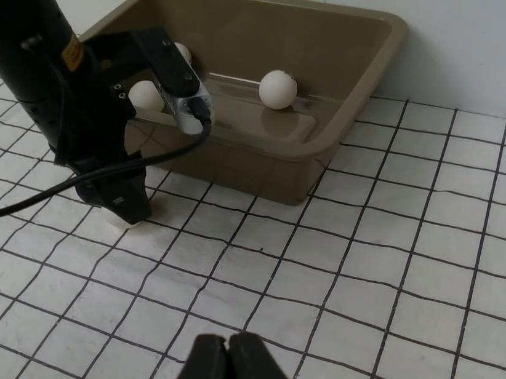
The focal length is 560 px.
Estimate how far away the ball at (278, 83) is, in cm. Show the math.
Physical size: about 4.1 cm
Edges: (278, 70), (278, 109)
Size in pixels = 109 - 70 = 39 px
Distance = focal length * physical size / size in pixels = 560 * 4.1 / 39 = 58.9 cm
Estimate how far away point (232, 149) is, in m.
0.477
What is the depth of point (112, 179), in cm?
42.6
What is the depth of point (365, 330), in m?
0.416
